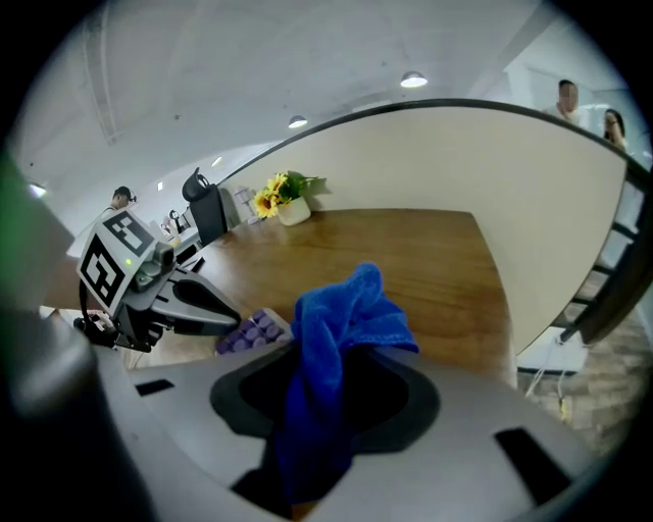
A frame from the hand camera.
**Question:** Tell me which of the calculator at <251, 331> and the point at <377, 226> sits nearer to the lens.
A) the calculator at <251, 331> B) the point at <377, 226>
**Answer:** A

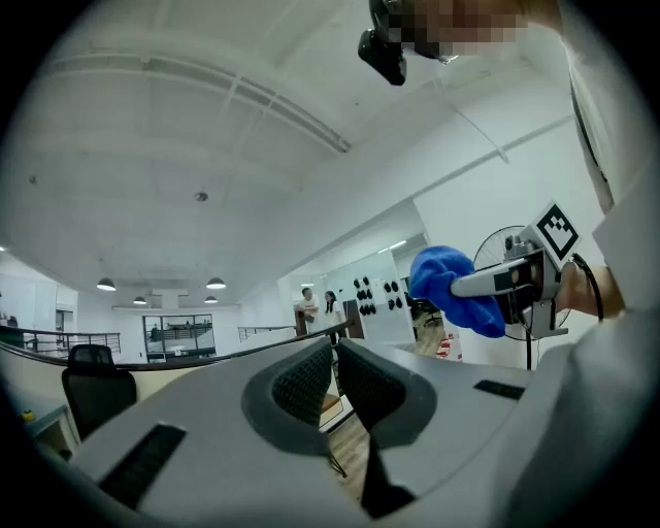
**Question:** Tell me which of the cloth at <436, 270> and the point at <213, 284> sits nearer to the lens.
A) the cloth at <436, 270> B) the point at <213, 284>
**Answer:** A

